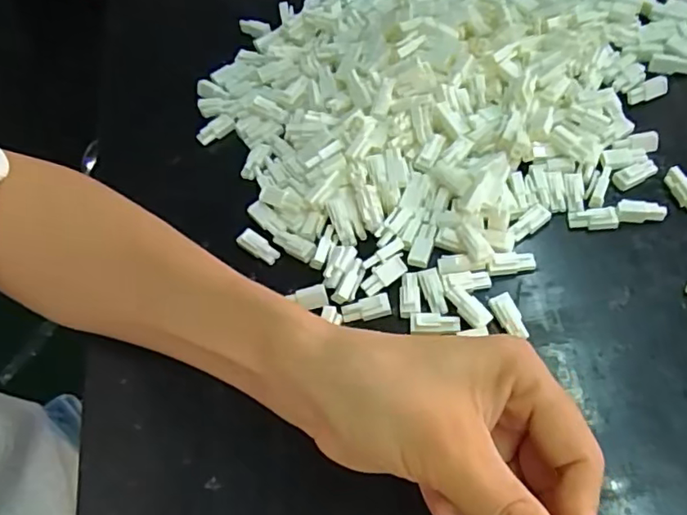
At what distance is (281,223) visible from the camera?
32.9cm

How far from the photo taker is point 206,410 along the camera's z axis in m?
0.29

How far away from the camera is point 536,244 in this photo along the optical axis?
0.30m

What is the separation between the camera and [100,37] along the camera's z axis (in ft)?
3.63

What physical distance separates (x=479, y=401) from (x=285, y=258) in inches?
6.28

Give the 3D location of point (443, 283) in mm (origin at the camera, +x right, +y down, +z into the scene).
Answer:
(52, 13, 291)

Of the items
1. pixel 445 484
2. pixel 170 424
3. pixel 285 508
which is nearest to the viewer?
pixel 445 484

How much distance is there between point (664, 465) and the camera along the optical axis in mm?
238

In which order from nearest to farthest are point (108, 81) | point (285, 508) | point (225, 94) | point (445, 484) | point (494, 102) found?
1. point (445, 484)
2. point (285, 508)
3. point (494, 102)
4. point (225, 94)
5. point (108, 81)

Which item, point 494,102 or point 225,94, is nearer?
point 494,102

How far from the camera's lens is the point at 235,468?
0.27 metres

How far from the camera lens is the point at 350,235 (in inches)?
12.34

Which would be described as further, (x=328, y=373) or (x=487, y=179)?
(x=487, y=179)

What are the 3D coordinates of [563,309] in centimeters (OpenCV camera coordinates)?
(11.1, 2.6, 28.2)

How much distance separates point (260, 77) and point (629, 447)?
31.2 cm

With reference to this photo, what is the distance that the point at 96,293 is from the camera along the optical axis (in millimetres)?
274

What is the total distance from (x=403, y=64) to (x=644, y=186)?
0.527 feet

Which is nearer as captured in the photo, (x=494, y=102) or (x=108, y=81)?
(x=494, y=102)

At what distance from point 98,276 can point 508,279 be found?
0.20 m

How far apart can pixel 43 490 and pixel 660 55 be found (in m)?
0.46

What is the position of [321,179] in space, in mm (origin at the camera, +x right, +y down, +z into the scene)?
(-12, -44, 327)

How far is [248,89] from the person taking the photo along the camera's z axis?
15.36 inches
